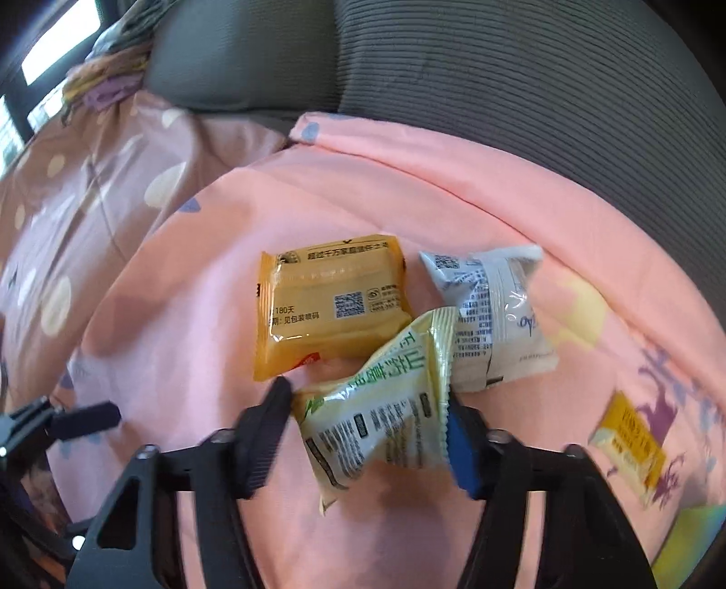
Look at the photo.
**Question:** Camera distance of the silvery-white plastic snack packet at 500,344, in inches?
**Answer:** 4.4 in

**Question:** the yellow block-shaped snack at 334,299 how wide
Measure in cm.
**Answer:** 7.4 cm

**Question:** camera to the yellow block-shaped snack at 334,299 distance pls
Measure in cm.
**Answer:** 13.6 cm

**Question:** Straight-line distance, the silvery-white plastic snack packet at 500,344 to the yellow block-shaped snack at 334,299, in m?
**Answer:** 0.081 m

